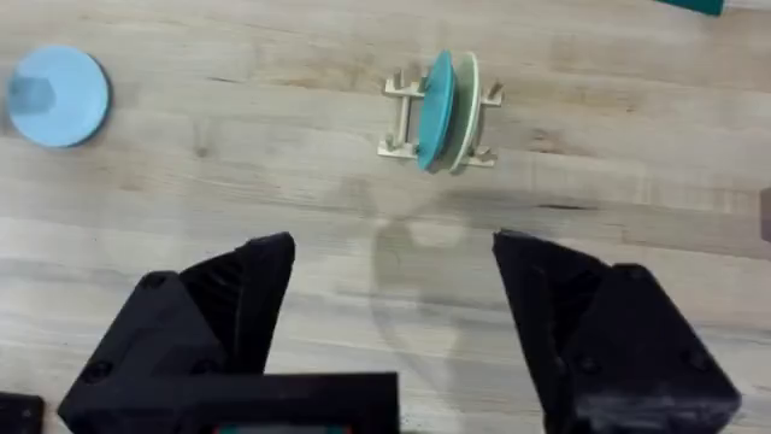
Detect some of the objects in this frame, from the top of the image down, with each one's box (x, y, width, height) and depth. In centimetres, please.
1. light blue plate: [7, 46, 103, 101], 49.9 cm
2. teal object: [417, 51, 38, 120], 40.5 cm

